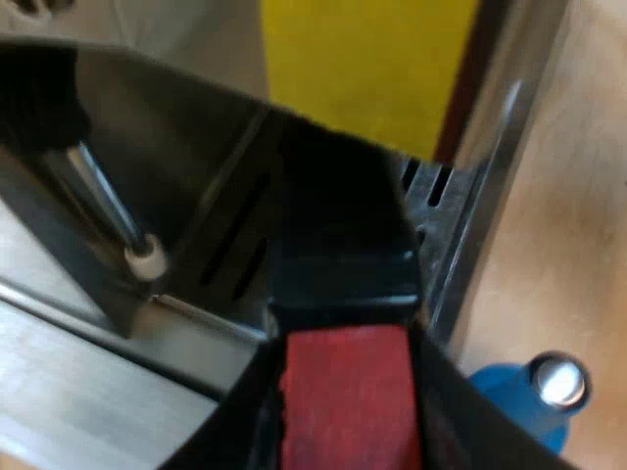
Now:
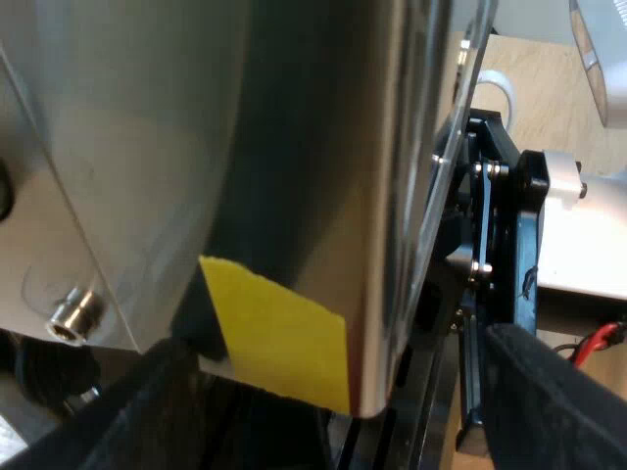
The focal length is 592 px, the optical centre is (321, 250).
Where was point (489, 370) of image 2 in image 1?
on the gripper
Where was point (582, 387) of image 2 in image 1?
on the gripper
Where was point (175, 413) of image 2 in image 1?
on the gripper
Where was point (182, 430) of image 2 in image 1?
on the gripper
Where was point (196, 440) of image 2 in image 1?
on the gripper
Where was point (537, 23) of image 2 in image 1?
out of view
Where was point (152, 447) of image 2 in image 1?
on the gripper
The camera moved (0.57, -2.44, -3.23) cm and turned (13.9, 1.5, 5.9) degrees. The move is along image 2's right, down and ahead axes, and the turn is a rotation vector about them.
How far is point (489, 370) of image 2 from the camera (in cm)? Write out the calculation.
In image 1: it moves with the camera, so can't triangulate
Estimated depth ≈ 11.1 cm
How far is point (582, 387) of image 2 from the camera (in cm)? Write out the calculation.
In image 1: it moves with the camera, so can't triangulate
Estimated depth ≈ 9.2 cm
